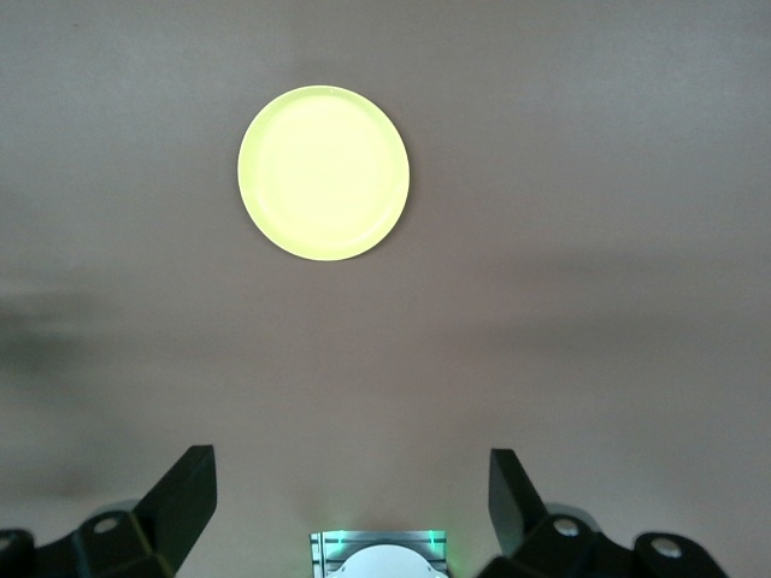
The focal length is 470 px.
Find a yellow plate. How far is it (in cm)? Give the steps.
Pixel: (322, 157)
Opposite edges: (323, 86), (323, 259)
Size in pixels = 259 - 86 = 173 px
Physical size ≈ 18.5 cm
Distance from the camera = focal length × physical size / size in pixels = 470 × 18.5 / 173 = 50.3 cm
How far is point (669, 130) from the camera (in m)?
0.505
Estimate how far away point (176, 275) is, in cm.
55.3
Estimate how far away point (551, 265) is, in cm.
55.0
